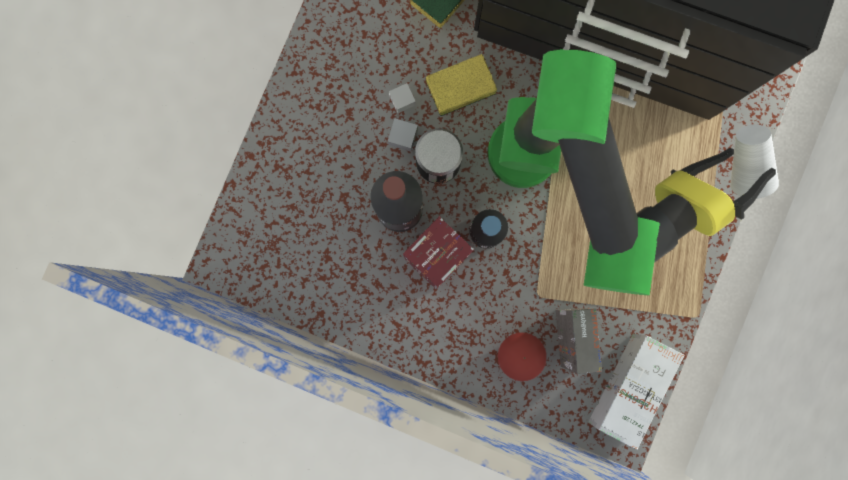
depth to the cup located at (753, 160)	1.38 m
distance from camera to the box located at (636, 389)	1.53 m
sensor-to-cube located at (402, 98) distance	1.63 m
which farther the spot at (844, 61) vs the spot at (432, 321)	the spot at (844, 61)
